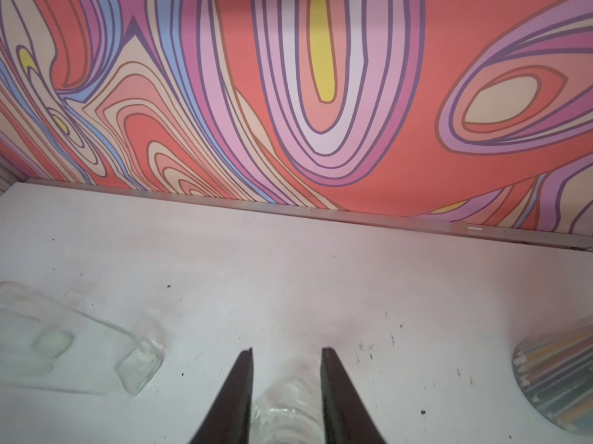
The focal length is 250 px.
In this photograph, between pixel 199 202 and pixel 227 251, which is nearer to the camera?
pixel 227 251

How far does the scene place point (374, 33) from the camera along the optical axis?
0.27 m

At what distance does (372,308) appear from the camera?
346mm

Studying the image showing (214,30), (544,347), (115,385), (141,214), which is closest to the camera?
(544,347)

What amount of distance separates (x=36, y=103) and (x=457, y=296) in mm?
734

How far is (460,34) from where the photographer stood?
0.826ft

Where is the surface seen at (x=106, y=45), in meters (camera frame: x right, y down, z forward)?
(-0.256, -0.222, 0.326)

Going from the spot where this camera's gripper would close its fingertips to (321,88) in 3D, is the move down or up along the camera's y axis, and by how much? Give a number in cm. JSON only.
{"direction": "up", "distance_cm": 20.9}

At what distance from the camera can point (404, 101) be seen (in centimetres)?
31.0

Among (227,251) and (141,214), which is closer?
(227,251)

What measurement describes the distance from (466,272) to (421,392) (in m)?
0.17

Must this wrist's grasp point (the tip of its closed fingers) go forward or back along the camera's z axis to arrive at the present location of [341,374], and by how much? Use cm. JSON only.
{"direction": "back", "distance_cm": 2.2}

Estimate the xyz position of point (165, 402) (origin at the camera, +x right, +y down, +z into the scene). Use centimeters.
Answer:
(-16.1, 20.7, 30.1)

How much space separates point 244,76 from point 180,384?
380mm

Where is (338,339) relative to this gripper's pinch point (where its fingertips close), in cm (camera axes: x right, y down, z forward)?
(5.6, 9.2, 23.2)

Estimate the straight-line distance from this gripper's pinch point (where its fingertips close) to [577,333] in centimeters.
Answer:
27.4

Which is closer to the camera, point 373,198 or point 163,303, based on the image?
point 163,303

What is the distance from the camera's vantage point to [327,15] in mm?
262

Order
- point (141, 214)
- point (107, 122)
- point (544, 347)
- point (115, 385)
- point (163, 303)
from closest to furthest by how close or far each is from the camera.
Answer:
point (544, 347) → point (115, 385) → point (163, 303) → point (107, 122) → point (141, 214)

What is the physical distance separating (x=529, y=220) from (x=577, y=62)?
22.6cm

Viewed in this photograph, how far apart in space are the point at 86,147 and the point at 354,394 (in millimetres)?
624

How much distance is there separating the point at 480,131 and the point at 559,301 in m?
0.23

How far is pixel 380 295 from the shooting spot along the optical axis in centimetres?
35.5

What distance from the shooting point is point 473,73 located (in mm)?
274

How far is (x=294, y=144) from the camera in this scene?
387mm

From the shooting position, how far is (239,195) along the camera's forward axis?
49.8 cm

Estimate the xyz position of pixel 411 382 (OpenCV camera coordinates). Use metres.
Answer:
(0.134, 0.175, 0.295)
